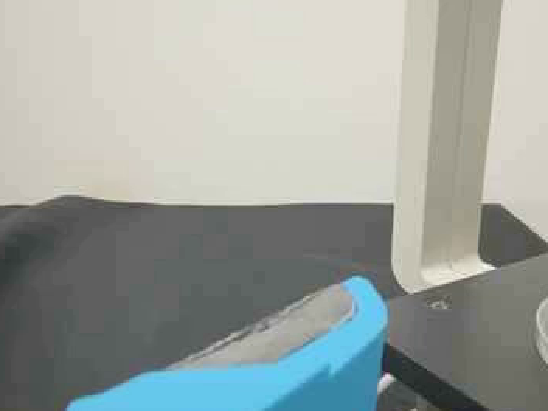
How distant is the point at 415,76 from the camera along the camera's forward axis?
0.990 ft

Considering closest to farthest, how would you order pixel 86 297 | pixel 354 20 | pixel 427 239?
1. pixel 427 239
2. pixel 86 297
3. pixel 354 20

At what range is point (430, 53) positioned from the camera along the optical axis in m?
0.293

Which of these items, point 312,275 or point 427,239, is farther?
point 312,275

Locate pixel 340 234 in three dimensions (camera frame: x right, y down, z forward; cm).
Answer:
(6.3, 2.8, 63.6)

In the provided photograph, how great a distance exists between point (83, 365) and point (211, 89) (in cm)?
38.2

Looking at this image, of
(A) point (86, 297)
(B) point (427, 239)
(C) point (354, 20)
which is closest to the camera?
(B) point (427, 239)

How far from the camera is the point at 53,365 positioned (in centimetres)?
46.2

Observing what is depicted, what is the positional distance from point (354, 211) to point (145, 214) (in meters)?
0.214

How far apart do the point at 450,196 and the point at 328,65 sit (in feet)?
1.492

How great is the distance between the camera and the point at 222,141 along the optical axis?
772mm

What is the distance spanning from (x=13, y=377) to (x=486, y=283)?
1.058 feet

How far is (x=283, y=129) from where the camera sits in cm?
76.4

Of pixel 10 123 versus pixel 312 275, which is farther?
pixel 10 123

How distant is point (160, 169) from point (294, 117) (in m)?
0.167

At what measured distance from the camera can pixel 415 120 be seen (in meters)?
0.303

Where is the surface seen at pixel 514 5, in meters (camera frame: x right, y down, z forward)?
(0.249, -0.208, 0.708)

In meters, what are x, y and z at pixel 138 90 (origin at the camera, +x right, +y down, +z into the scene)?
(-0.151, -0.129, 0.758)

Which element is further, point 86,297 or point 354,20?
point 354,20

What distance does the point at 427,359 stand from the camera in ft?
0.749

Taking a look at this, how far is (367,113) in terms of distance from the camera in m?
0.755

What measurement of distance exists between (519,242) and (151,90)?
1.407 feet

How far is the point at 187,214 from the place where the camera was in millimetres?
685
